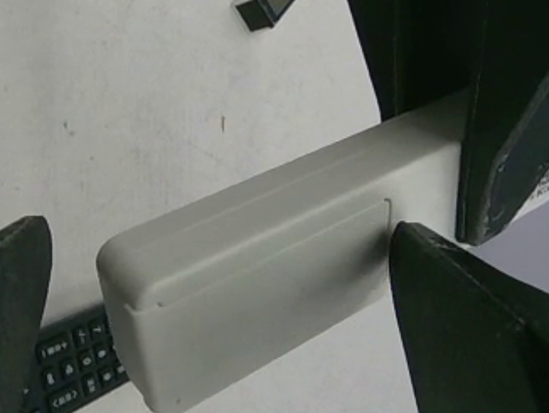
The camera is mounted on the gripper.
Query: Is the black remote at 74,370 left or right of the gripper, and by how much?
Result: 78 millimeters to the left
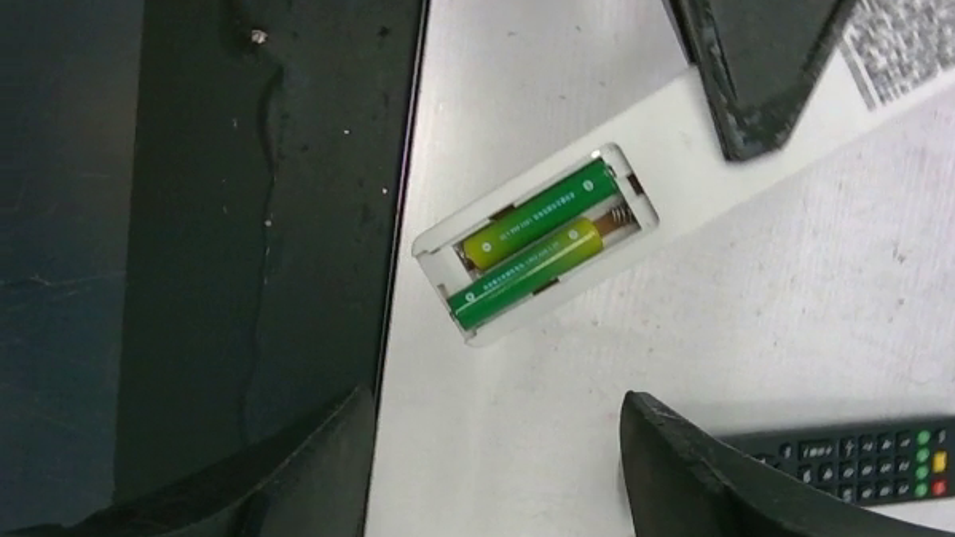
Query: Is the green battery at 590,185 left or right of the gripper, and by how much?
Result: 24 millimeters to the right
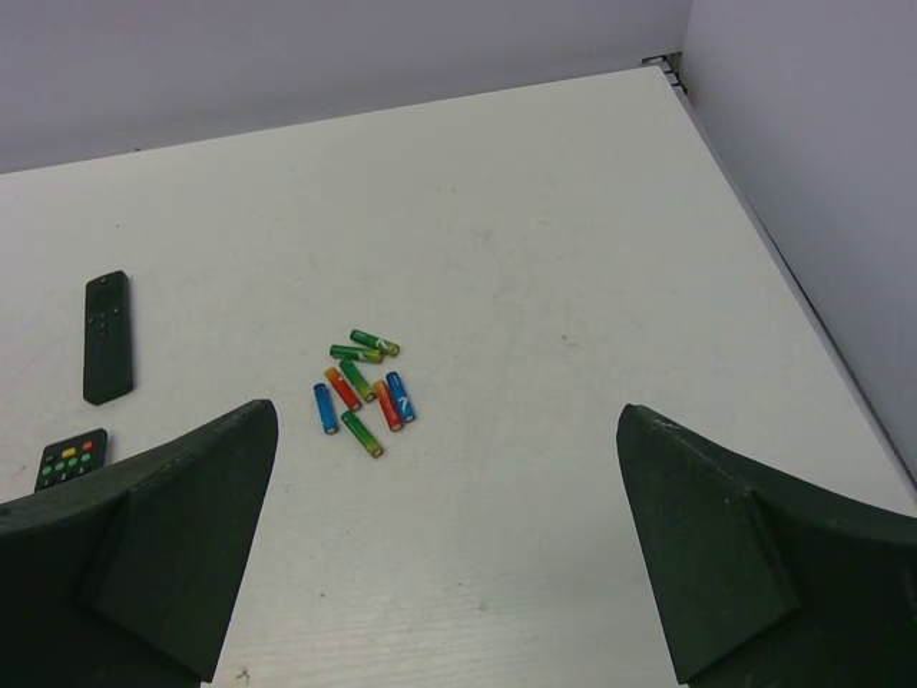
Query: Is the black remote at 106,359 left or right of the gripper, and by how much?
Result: 294 millimeters to the left
